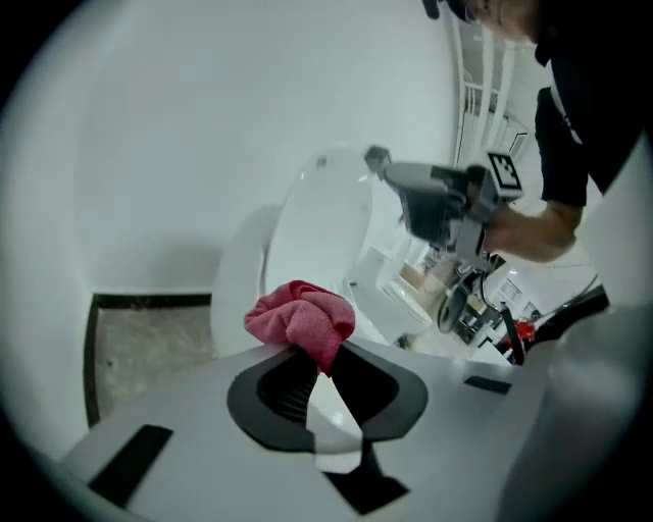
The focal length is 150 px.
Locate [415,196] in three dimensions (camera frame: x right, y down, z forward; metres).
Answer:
(0.112, -0.082, 0.165)

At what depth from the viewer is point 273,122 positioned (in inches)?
15.65

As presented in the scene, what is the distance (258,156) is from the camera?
446mm

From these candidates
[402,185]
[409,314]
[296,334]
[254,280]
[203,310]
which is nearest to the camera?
[296,334]

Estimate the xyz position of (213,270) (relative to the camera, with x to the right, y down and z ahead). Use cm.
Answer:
(-47.7, 3.6, 57.8)

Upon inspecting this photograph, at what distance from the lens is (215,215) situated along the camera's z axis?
18.58 inches

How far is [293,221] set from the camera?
0.306 metres

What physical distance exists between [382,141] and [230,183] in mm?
829

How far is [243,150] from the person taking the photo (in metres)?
0.401

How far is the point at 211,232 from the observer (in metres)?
0.494

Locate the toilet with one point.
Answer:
[296,229]

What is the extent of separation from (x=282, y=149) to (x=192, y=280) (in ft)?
2.087

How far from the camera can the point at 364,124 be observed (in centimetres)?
59.6

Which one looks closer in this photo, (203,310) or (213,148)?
(213,148)

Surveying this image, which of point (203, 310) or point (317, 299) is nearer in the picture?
point (317, 299)

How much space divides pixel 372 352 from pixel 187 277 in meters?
0.727

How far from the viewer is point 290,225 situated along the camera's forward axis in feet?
0.996

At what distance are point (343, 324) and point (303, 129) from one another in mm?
667

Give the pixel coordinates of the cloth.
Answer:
(300,315)
